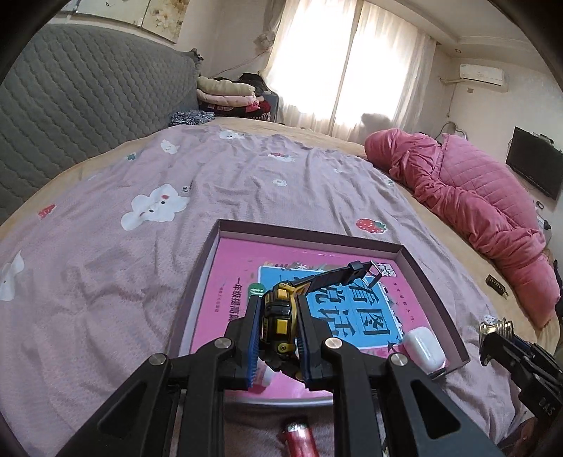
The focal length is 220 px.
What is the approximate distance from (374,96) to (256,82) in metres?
1.546

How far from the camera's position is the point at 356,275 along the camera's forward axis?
17.7 centimetres

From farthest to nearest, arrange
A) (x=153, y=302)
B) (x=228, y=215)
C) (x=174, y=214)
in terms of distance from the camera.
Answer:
1. (x=228, y=215)
2. (x=174, y=214)
3. (x=153, y=302)

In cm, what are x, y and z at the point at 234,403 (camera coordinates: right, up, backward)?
(-3.0, -10.6, -11.5)

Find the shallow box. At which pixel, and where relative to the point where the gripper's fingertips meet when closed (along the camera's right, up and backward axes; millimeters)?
(414, 276), offset (208, -13, -153)

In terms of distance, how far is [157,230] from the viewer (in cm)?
27.9

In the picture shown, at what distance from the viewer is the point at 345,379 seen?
0.198 feet

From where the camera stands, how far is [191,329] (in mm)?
174

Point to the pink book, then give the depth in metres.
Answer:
[239, 271], 0.254 metres

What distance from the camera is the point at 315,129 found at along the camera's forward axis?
2470 millimetres

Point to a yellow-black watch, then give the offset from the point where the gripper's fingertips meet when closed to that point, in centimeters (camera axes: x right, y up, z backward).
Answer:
[280, 316], offset (0.1, -0.1, 2.7)

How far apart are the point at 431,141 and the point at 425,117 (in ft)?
7.793

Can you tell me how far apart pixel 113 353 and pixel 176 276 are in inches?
4.54

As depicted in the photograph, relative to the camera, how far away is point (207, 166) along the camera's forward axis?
0.498m

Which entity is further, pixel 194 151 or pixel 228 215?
pixel 194 151

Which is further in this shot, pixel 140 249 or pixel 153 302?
pixel 140 249

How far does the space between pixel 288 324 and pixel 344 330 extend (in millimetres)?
135

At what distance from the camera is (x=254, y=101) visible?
1.533m

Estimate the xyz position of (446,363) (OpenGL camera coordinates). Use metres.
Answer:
(0.200, -0.140, -0.170)

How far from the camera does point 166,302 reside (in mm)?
198
